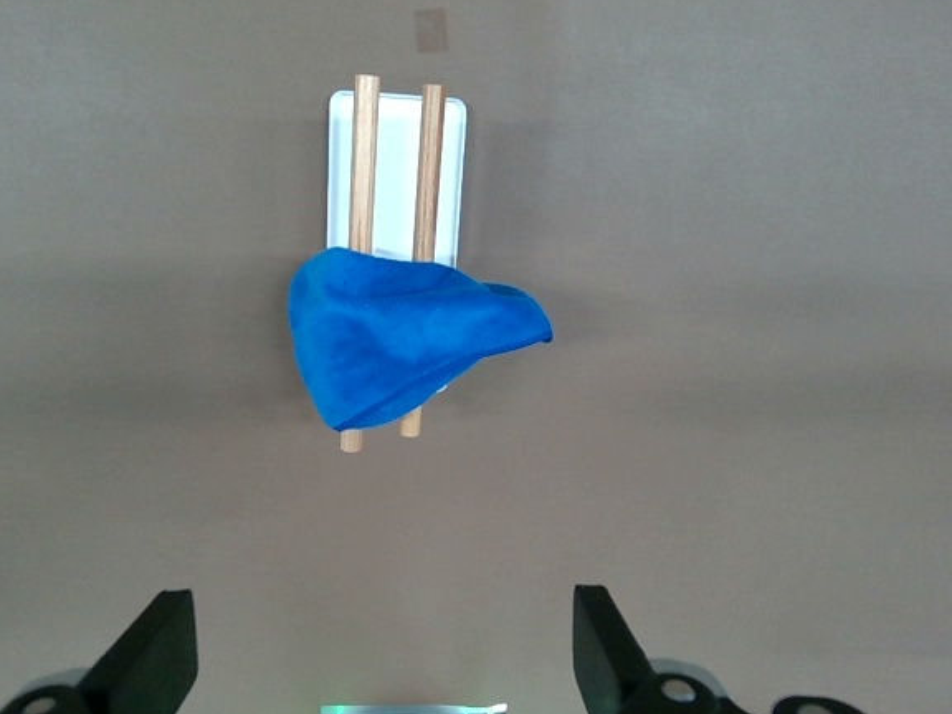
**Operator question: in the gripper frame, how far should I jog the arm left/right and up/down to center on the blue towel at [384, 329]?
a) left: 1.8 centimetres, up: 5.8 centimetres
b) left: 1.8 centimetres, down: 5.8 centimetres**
a

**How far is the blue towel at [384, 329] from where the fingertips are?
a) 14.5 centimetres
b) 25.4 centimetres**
b

